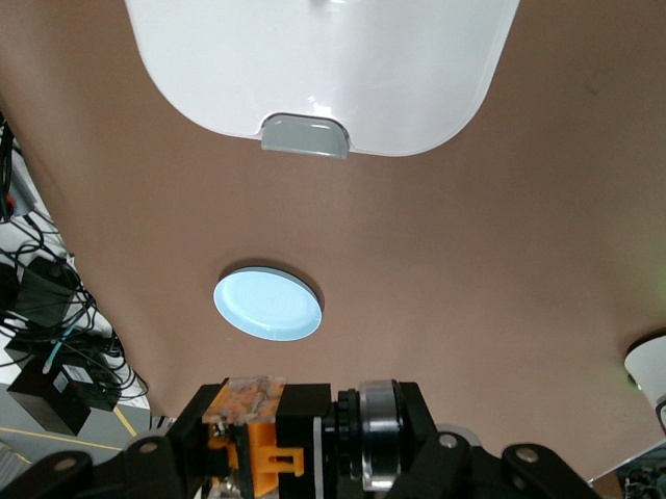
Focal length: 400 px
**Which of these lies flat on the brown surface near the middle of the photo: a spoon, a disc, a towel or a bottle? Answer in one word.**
Disc

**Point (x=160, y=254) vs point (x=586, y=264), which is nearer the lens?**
point (x=586, y=264)

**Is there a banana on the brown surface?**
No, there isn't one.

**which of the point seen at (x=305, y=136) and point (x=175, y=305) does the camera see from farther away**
point (x=175, y=305)

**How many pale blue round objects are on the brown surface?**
Just one.

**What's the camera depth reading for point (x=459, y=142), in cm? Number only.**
45.6

